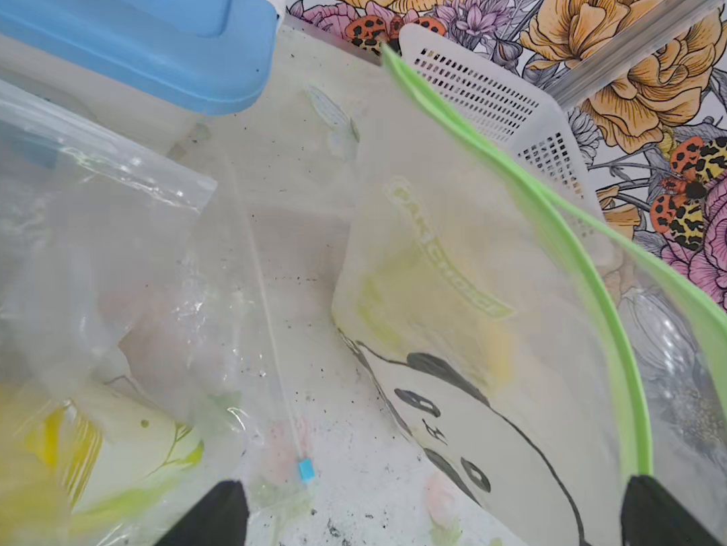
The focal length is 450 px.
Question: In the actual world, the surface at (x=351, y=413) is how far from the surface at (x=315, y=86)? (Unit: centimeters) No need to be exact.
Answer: 34 cm

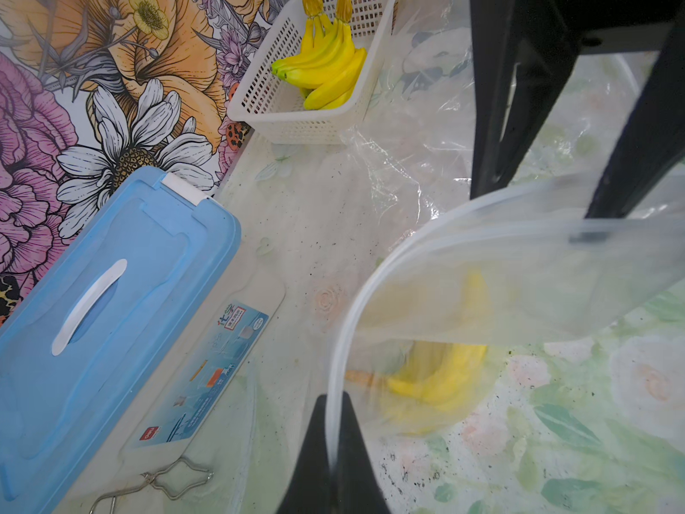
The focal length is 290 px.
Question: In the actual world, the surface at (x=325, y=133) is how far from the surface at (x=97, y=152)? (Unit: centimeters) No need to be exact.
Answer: 36 cm

